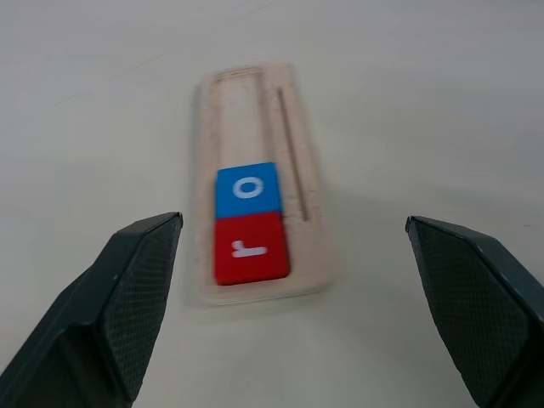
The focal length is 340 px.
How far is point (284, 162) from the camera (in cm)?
17.2
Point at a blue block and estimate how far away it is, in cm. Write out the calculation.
Location: (246, 189)
Edge pixels: (216, 193), (279, 186)
Size in the image = sqrt((279 - 216)^2 + (193 - 186)^2) = 63 px
Physical size ≈ 3.0 cm
Distance = focal length * physical size / size in the image = 340 * 3.0 / 63 = 16.2 cm
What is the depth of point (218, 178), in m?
0.16
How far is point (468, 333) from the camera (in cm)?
7.2
